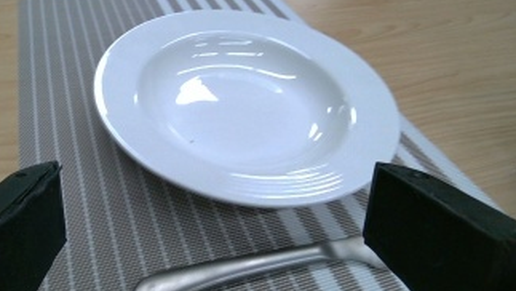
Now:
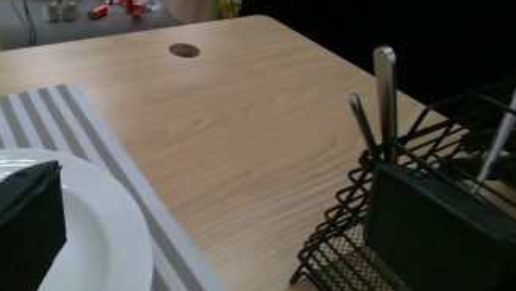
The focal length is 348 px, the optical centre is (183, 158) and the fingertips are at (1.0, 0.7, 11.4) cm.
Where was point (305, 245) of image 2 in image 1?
out of view
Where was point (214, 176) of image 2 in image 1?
[418, 72]
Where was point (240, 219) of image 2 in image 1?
[453, 110]
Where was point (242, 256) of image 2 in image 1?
[460, 138]
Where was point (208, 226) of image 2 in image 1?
[419, 109]
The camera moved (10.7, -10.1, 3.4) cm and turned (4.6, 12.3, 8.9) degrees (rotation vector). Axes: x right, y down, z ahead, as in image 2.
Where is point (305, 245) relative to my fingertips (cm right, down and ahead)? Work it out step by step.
In image 1: out of view, so can't triangulate
Estimated depth ≈ 27.3 cm
Right of the camera = (x - centre x) · depth / focal length = (305 - 183) · 27.3 / 348 = 9.6 cm
Down from the camera = (y - centre y) · depth / focal length = (245 - 158) · 27.3 / 348 = 6.8 cm
Offset = (right, down, depth) - fingertips = (9.6, 6.8, 27.3) - (1.0, 0.7, 11.4) = (8.6, 6.1, 15.9) cm
Between the fingers? no
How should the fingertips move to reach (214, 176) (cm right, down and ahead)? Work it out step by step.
In image 1: (418, 72)
Lens distortion: small
With the camera's turn undone = (418, 72) rotated by (-4.6, -12.3, -8.9) degrees = (307, 83)
Parallax in x = 307 - 214 = 93 px
Pixels from centre = 307 - 183 = 124 px
Depth = (focal length · move right - pixels from centre · move ahead) / parallax = (348 · 10.7 - 124 · 3.4) / 93 = (3723.6 - 421.6) / 93 = 3302 / 93 = 35.5 cm
Right of the camera = (x - centre x) · depth / focal length = (214 - 183) · 35.5 / 348 = 3.2 cm
Down from the camera = (y - centre y) · depth / focal length = (176 - 158) · 35.5 / 348 = 1.8 cm
Offset = (right, down, depth) - fingertips = (3.2, 1.8, 35.5) - (1.0, 0.7, 11.4) = (2.2, 1.1, 24.1) cm
Between the fingers? no
